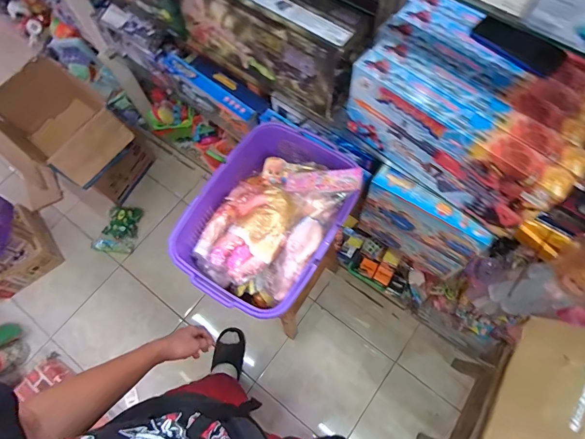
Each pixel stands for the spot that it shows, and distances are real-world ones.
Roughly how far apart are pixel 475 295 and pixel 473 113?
815 millimetres

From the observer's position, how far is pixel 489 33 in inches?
30.96

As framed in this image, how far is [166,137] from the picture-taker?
1677 mm

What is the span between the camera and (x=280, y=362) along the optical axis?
1.455 meters

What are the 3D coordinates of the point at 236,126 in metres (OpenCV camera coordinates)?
(-0.172, -0.283, 1.132)

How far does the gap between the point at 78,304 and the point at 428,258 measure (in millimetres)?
1408

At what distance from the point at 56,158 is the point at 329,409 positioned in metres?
1.320

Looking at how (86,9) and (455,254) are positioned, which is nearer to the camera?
(455,254)

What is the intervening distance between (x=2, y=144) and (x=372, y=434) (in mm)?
1815

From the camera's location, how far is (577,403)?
515 mm

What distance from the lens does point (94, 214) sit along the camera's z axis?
1692 mm

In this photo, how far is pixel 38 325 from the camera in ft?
4.961

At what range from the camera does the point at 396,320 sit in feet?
4.867

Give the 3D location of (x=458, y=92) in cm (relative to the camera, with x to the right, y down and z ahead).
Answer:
(28.8, -22.1, 64.3)

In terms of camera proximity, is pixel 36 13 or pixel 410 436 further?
pixel 36 13

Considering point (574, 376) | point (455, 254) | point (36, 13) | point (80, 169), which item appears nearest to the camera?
point (574, 376)

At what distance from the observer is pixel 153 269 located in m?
1.643

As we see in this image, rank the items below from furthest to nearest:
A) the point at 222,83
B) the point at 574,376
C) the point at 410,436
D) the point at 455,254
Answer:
the point at 410,436 > the point at 222,83 > the point at 455,254 > the point at 574,376

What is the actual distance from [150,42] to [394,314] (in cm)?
130.1

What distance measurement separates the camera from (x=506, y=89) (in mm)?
640

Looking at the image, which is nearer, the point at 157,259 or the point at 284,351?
the point at 284,351

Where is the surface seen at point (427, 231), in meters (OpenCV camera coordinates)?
(0.312, 0.028, 0.855)

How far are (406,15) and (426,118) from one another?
224mm
